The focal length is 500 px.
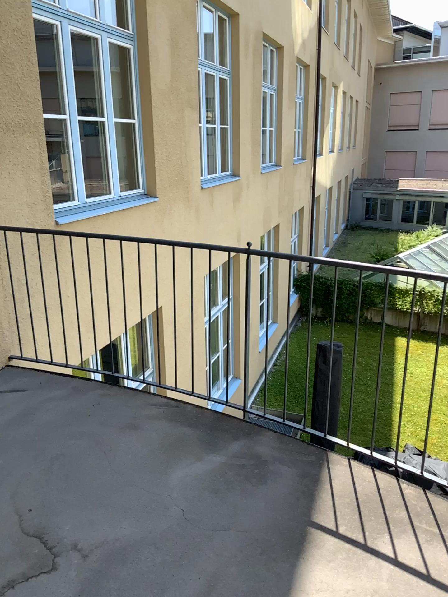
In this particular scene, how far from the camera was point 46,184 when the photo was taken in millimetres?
3830

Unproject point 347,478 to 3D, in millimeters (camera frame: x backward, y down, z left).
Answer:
(-2389, 895, -599)

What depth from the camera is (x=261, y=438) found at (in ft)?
8.92

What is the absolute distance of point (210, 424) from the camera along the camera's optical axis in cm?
287

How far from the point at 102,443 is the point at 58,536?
0.65 m

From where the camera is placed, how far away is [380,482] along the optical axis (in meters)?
2.35

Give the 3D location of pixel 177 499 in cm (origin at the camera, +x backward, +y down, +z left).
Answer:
(-227, 95, 21)

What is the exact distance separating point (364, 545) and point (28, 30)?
379 centimetres

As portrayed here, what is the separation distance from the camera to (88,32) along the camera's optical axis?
4324 millimetres

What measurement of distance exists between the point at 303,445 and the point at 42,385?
1797 millimetres

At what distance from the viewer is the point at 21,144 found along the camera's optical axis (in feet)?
11.7

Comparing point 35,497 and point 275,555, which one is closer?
point 275,555

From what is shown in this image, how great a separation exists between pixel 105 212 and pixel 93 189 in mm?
235

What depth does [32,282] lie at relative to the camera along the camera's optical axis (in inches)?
153

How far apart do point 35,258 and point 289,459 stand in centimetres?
251

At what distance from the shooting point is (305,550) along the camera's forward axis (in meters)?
1.98

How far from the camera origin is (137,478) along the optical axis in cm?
241

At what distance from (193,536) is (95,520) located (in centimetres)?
44

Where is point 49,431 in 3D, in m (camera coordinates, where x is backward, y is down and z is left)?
(-2.80, 0.78, 0.98)
